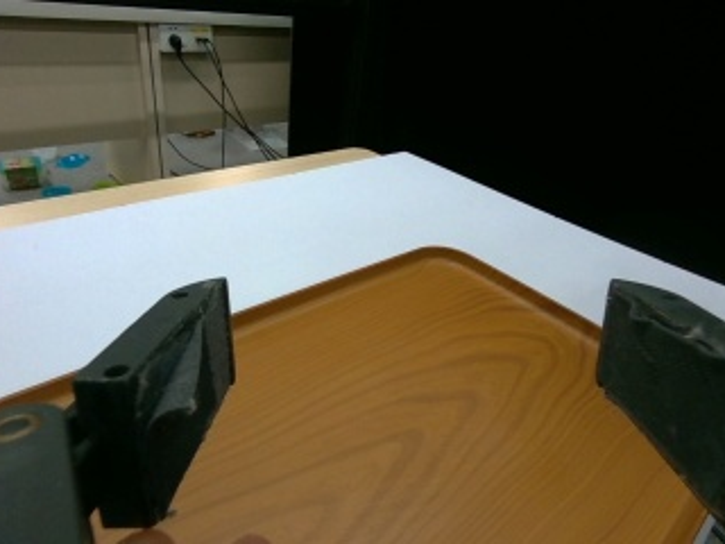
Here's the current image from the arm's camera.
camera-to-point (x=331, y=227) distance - 48.3 centimetres
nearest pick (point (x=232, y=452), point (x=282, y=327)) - Point (x=232, y=452)
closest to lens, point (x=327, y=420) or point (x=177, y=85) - Point (x=327, y=420)
